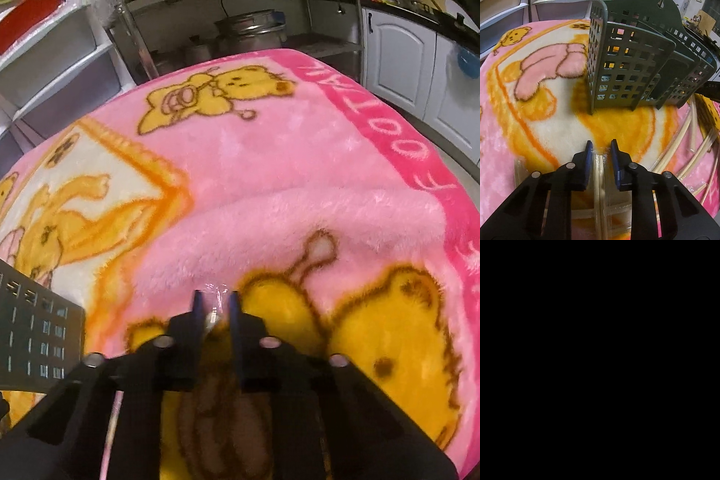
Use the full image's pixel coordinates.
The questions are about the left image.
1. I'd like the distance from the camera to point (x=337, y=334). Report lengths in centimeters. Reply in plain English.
Point (x=337, y=334) is at a depth of 10.7 centimeters.
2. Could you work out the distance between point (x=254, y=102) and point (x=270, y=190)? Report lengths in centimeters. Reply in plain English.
The estimated distance from point (x=270, y=190) to point (x=254, y=102) is 13.7 centimeters.
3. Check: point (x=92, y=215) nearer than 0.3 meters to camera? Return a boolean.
true
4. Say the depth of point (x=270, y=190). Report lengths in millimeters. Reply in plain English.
The depth of point (x=270, y=190) is 157 millimeters.
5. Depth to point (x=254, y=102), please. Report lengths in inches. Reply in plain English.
From where the picture was taken, point (x=254, y=102) is about 8.8 inches away.
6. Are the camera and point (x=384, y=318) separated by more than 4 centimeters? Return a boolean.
true
